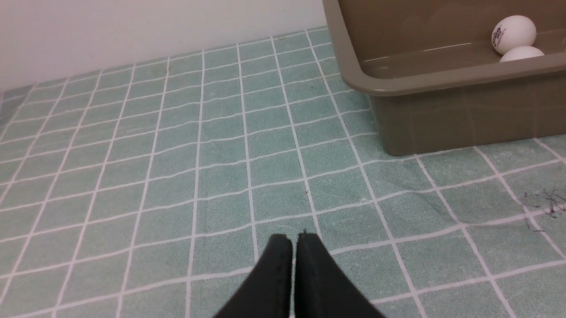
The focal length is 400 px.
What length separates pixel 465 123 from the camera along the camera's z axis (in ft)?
0.991

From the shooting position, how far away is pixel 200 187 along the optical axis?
0.348m

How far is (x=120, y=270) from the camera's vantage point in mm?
293

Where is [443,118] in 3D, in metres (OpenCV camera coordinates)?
(0.116, -0.034, 0.295)

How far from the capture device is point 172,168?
37.4 centimetres

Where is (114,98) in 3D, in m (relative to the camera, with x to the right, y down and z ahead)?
(-0.211, -0.081, 0.496)

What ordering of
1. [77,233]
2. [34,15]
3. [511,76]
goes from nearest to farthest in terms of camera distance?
[511,76]
[77,233]
[34,15]

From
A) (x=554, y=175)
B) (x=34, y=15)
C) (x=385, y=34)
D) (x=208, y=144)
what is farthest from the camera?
(x=34, y=15)

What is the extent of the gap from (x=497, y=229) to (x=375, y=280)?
0.298ft

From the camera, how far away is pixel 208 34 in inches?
21.70

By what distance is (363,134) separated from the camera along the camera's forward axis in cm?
36.6

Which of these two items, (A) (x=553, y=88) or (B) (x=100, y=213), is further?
(B) (x=100, y=213)

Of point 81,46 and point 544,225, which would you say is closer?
point 544,225

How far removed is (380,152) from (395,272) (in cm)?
11.7

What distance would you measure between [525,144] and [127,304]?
324 mm

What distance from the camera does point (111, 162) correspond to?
396 mm

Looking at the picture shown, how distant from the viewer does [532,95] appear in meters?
0.280

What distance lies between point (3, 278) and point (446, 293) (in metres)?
0.318

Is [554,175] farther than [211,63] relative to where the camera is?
No

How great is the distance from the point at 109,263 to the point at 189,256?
6.2 cm

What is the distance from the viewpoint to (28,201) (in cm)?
37.0

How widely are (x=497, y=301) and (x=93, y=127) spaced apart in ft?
1.380

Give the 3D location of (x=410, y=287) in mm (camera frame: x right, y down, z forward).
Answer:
(78, 77, 249)
